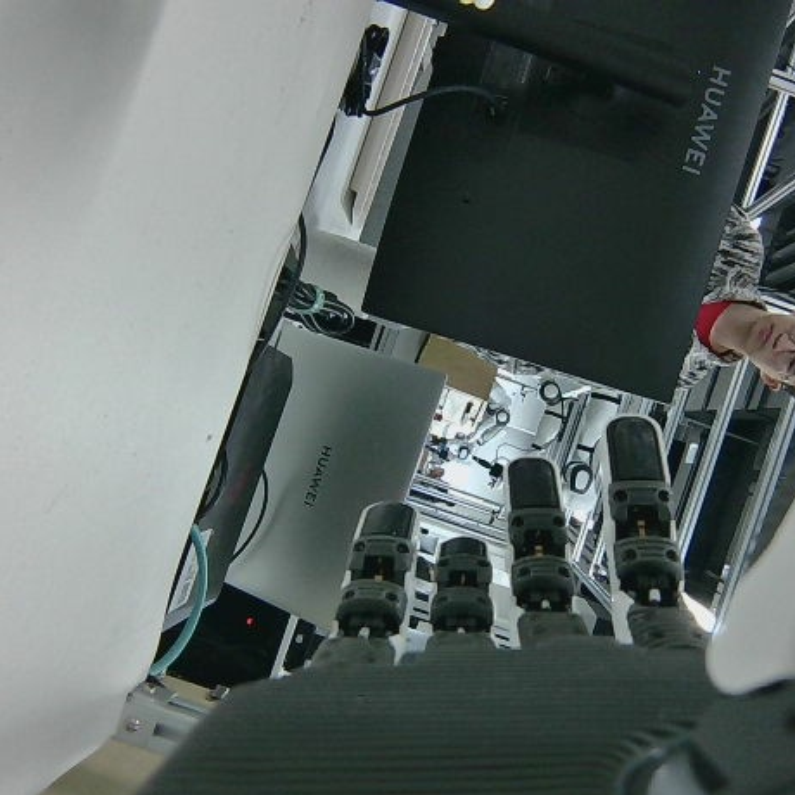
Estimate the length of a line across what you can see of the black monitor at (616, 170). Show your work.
Real span ≈ 30.9 cm
Edges: (419, 115), (730, 202)
Span in the image = √((730 - 419)² + (202 - 115)²) = 323 px
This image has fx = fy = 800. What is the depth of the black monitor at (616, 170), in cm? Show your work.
Distance = focal length · real span / span in the image = 800 · 30.9 / 323 = 76.5 cm
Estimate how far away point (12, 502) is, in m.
0.31
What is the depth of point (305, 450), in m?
0.92
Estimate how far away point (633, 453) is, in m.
0.22
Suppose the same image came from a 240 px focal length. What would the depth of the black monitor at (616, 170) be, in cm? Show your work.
Distance = focal length · real span / span in the image = 240 · 30.9 / 323 = 23.0 cm
